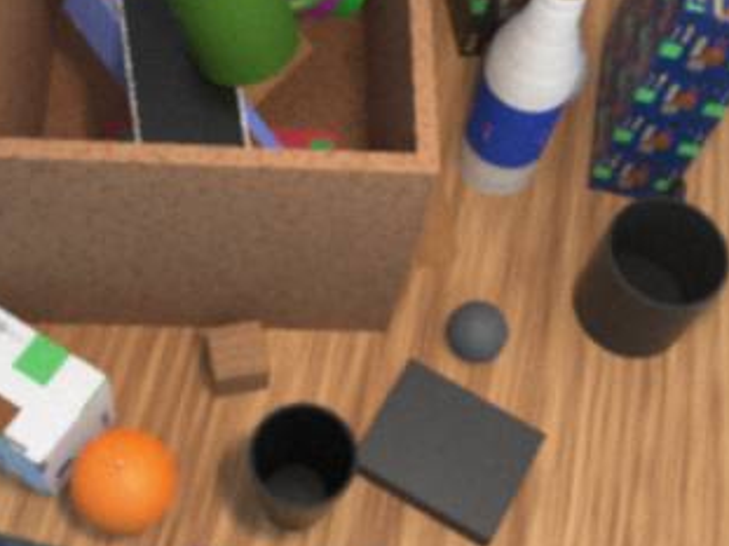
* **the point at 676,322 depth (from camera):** 81.4 cm.
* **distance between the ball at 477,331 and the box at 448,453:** 8.2 cm.
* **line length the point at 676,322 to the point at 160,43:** 38.0 cm.
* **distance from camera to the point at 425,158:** 66.5 cm.
